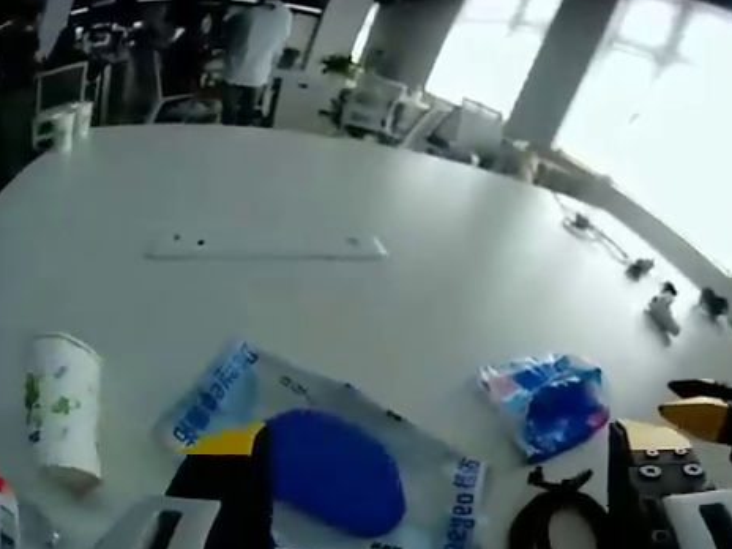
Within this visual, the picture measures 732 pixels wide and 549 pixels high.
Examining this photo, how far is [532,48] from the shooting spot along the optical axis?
2.376 m

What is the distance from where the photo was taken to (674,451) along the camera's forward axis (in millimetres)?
54

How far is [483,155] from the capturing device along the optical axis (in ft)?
6.876

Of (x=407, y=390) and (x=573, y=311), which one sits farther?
(x=573, y=311)

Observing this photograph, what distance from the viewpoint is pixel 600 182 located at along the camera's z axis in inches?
73.05

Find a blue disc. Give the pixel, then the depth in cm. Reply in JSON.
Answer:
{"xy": [328, 475], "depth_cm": 18.1}

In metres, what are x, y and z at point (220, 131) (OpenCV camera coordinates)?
(-0.379, -0.350, 0.728)

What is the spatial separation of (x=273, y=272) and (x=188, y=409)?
19.0cm

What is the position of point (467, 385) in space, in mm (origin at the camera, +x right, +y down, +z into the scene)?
(91, 102, 284)

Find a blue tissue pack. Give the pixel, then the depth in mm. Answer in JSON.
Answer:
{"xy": [545, 401], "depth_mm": 246}

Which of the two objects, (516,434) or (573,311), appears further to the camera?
(573,311)

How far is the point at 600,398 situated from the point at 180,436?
38.0cm

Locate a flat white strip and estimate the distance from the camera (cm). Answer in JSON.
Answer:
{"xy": [267, 246], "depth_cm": 38.6}

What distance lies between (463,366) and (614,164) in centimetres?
236.6

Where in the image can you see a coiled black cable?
[570, 543]

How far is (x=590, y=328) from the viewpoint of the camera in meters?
0.420

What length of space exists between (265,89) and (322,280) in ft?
8.543

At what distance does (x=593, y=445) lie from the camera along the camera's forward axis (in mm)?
240

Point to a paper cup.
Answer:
(62,407)

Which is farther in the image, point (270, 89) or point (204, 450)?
point (270, 89)

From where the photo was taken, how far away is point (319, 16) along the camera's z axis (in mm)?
4099

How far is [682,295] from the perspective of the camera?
0.769m
